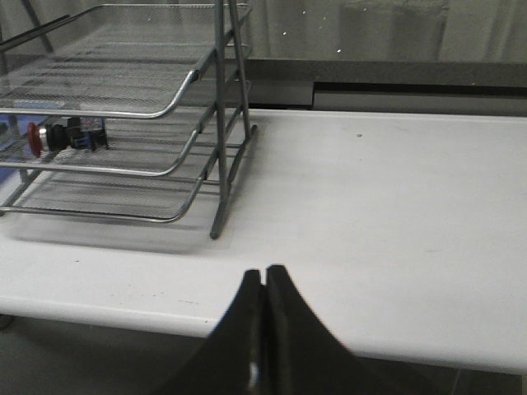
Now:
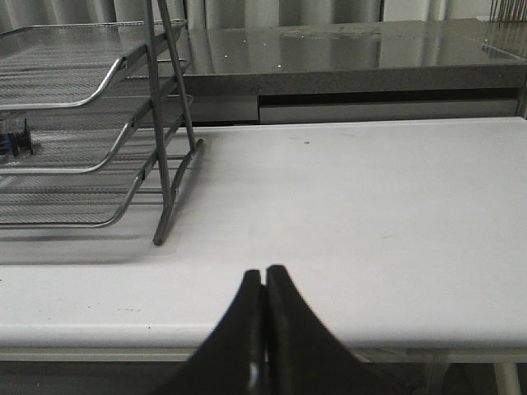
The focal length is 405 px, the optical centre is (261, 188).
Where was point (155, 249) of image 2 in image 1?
[211, 243]
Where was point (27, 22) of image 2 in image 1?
out of view
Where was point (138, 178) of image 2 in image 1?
[201, 178]
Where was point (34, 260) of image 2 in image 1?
[106, 243]
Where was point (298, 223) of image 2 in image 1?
[345, 228]
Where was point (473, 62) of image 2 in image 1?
out of view
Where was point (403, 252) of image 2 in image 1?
[447, 270]
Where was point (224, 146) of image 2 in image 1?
[277, 134]
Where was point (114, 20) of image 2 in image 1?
out of view
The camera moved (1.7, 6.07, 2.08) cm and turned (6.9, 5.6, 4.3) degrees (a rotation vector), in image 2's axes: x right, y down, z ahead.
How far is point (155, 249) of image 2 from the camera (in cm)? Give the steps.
Match in image 1: (211, 243)
Lens distortion: small
With the camera's turn undone = (211, 243) rotated by (-6.9, -5.6, -4.3) degrees = (175, 300)
Disparity in y = 300 - 249 = 51 px
Pixels from centre = 300 - 188 = 112 px
Depth = (focal length × move down - pixels from centre × move ahead) / disparity = (405 × 6.07 - 112 × 2.08) / 51 = (2458.35 - 232.96) / 51 = 2225.39 / 51 = 43.6 cm
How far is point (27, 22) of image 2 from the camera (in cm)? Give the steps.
Match in image 1: out of view, so can't triangulate
Estimated depth ≈ 125.3 cm
